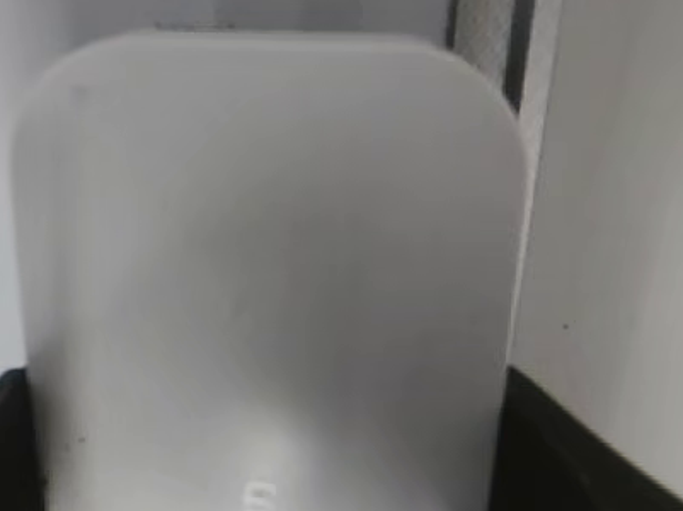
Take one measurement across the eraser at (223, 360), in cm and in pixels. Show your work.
Physical span ≈ 6.3 cm
Endpoints: (28, 360), (505, 360)
Apparent span = 505 - 28 = 477 px
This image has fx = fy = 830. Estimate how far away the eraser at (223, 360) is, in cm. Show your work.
Distance from the camera = focal length * physical span / apparent span = 830 * 6.3 / 477 = 11.0 cm
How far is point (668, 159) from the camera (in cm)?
15.7
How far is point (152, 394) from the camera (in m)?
0.112
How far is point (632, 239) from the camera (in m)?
0.165
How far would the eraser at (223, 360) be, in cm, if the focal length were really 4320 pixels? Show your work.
Distance from the camera = focal length * physical span / apparent span = 4320 * 6.3 / 477 = 57.1 cm
